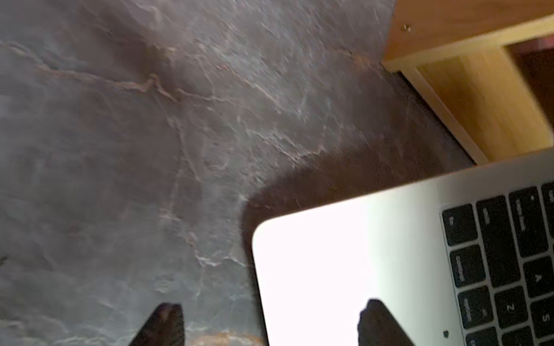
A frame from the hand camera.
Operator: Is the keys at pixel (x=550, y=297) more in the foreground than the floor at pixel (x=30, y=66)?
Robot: no
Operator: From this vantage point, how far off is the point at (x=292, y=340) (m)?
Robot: Roughly 0.181 m.
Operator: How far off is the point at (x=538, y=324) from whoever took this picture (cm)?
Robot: I'd say 20.2 cm.
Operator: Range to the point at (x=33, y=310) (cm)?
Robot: That's 12.9 cm.
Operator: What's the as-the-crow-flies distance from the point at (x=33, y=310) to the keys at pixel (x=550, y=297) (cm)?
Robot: They're about 22.9 cm apart.
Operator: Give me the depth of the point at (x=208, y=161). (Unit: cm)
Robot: It's 17.2 cm away.
